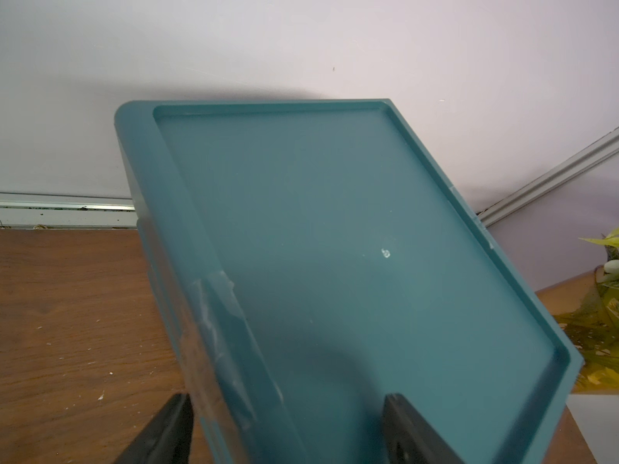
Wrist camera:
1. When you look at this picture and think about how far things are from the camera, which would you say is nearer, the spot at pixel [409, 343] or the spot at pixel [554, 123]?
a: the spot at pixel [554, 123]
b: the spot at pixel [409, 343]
b: the spot at pixel [409, 343]
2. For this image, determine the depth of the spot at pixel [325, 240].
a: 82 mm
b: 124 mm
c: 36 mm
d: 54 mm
b: 124 mm
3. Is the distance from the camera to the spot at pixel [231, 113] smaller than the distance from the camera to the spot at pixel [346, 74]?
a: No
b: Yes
b: Yes
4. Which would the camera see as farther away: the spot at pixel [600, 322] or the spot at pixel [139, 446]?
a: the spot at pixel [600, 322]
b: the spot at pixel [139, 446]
a: the spot at pixel [600, 322]
